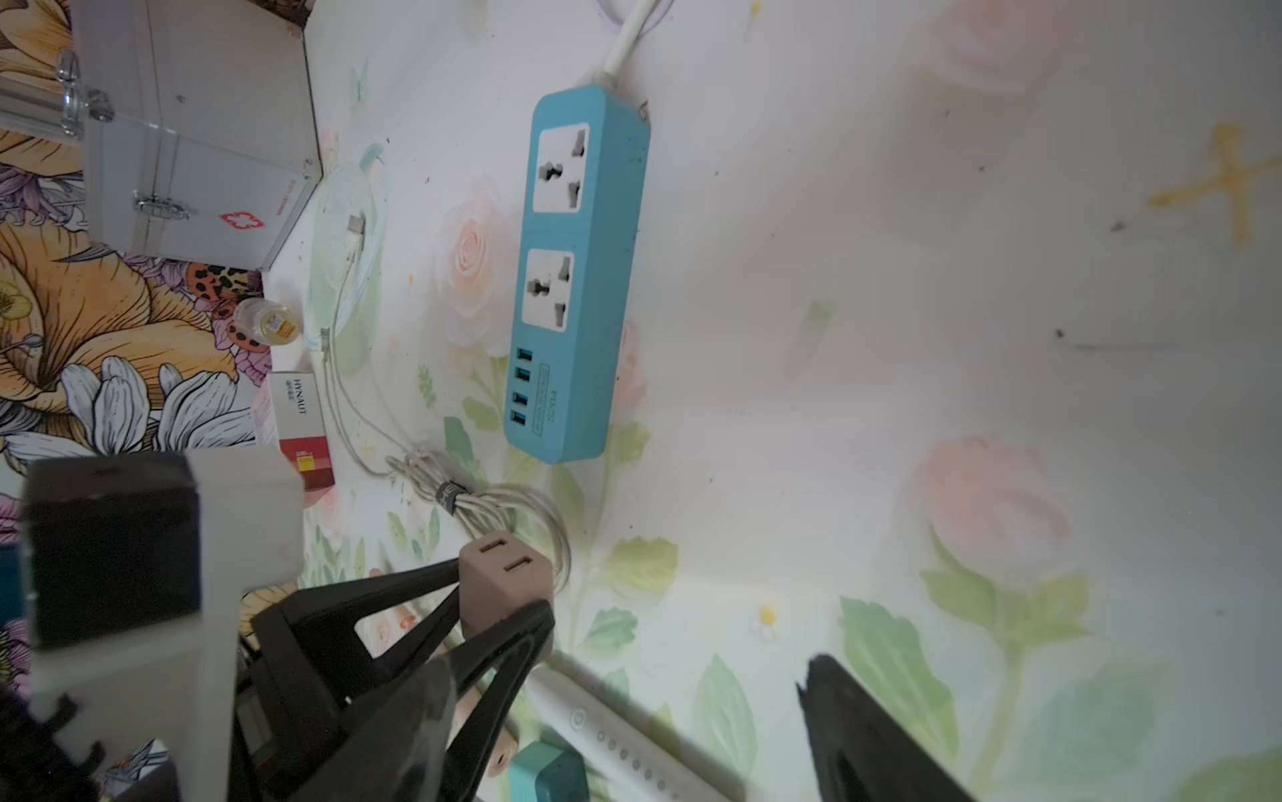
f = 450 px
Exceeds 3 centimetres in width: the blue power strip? Yes.
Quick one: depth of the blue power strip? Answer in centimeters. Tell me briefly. The estimated depth of the blue power strip from the camera is 19.7 centimetres.
